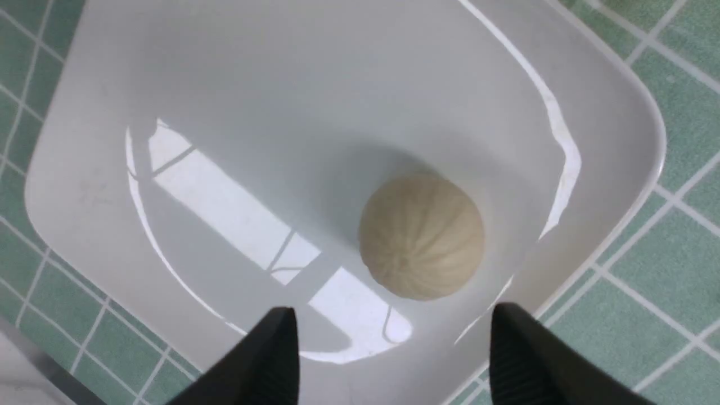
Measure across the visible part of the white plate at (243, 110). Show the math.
True size ≈ 30.5 cm
Edge pixels: (27, 201), (642, 201)
Size in the image = 642 - 27 = 615 px
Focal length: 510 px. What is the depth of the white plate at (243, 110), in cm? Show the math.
Distance from the camera = focal length × true size / size in the image = 510 × 30.5 / 615 = 25.3 cm
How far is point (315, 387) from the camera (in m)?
0.284
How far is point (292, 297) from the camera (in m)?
0.277
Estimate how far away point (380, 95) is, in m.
0.232
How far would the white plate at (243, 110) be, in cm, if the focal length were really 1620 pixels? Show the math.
Distance from the camera = focal length × true size / size in the image = 1620 × 30.5 / 615 = 80.3 cm
